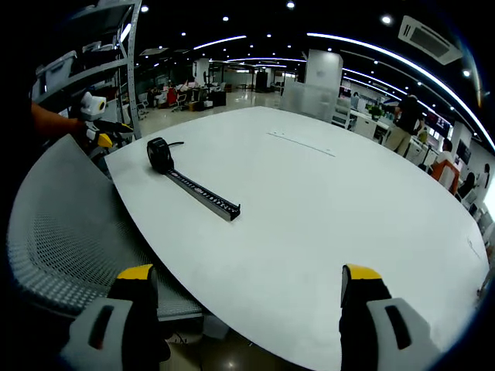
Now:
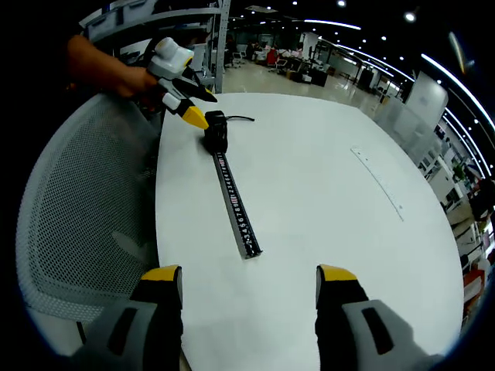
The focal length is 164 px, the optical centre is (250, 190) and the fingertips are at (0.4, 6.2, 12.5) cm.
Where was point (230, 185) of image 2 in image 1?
[189, 183]
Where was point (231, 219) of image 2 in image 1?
[203, 202]
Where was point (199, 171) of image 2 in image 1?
[159, 187]
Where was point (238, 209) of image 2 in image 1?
[205, 193]
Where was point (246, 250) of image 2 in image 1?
[228, 213]
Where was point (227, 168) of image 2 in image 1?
[180, 175]
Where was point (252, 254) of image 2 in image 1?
[235, 214]
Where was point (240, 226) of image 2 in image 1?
[213, 201]
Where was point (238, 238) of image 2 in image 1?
[216, 209]
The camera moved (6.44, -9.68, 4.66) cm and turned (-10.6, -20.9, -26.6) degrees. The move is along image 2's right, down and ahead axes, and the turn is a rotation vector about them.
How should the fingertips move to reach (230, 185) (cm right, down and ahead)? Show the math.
In image 1: (189, 183)
Lens distortion: small
Corrected for the turn = (189, 183) rotated by (10.6, 20.9, 26.6) degrees = (265, 141)
Parallax in y = 141 - 185 = -44 px
Pixels from centre = 141 - 190 = -49 px
Depth = (focal length * move down - pixels from centre * move ahead) / parallax = (164 * (-9.68) - (-49) * 4.66) / (-44) = (-1587.52 - (-228.34)) / (-44) = -1359.18 / (-44) = 30.9 cm
Right of the camera ~ -3.8 cm
Down from the camera ~ -1.1 cm
Offset = (right, down, depth) - fingertips = (-3.8, -1.1, 30.9) - (0.4, 6.2, 12.5) = (-4.2, -7.3, 18.4) cm
Between the fingers? no
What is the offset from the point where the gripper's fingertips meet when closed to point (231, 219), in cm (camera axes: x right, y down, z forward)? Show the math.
In image 1: (203, 202)
Lens distortion: small
Corrected for the turn = (203, 202) rotated by (10.6, 20.9, 26.6) degrees = (269, 164)
Parallax in y = 164 - 219 = -55 px
Pixels from centre = 164 - 190 = -26 px
Depth = (focal length * move down - pixels from centre * move ahead) / parallax = (164 * (-9.68) - (-26) * 4.66) / (-55) = (-1587.52 - (-121.16)) / (-55) = -1466.36 / (-55) = 26.7 cm
Right of the camera = (x - centre x) * depth / focal length = (231 - 250) * 26.7 / 164 = -3.1 cm
Down from the camera = (y - centre y) * depth / focal length = (219 - 190) * 26.7 / 164 = 4.7 cm
Offset = (right, down, depth) - fingertips = (-3.1, 4.7, 26.7) - (0.4, 6.2, 12.5) = (-3.5, -1.5, 14.2) cm
Between the fingers? no
